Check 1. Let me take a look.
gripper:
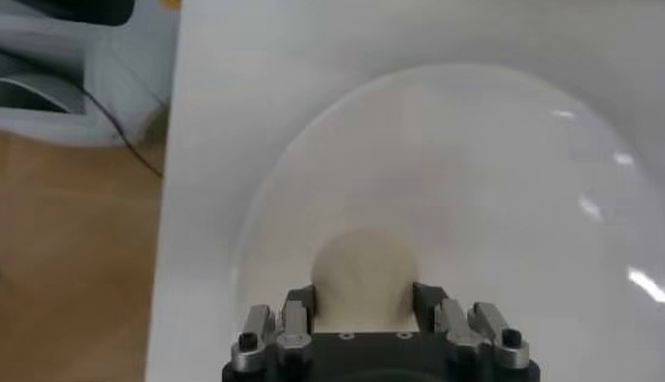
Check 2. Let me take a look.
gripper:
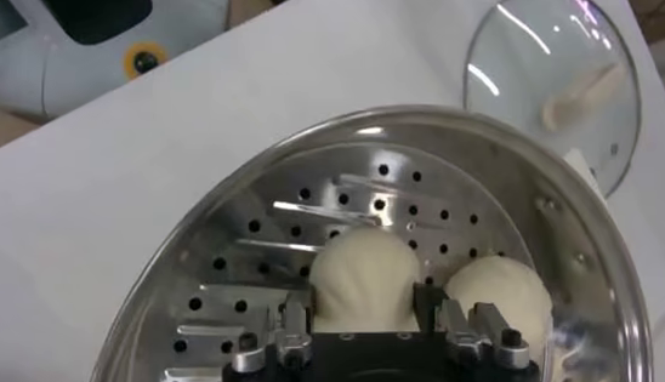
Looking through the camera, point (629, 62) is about 52 centimetres away.
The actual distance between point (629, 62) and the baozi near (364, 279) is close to 53 centimetres.
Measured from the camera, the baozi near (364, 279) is 23 centimetres away.
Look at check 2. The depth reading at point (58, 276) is 33 centimetres.
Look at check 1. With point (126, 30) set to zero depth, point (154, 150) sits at 25 centimetres.
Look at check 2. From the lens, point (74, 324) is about 33 centimetres away.
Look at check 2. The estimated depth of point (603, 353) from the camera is 24 centimetres.
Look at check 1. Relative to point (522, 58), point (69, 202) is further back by 71 centimetres.
